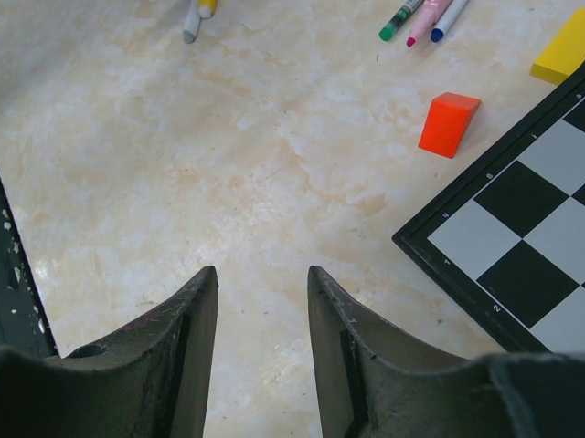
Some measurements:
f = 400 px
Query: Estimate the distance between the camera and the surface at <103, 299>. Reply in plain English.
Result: About 32.6 cm from the camera.
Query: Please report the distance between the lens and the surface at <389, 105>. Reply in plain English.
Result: Maybe 30.4 cm.
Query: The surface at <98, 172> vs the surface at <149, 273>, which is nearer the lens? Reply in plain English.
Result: The surface at <149, 273> is closer to the camera.
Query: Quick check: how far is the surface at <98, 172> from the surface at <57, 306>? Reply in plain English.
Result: The distance is about 12.9 cm.
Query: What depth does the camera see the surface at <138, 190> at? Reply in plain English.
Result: The surface at <138, 190> sits about 35.2 cm away.
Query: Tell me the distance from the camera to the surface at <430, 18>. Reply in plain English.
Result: Depth: 29.7 cm.
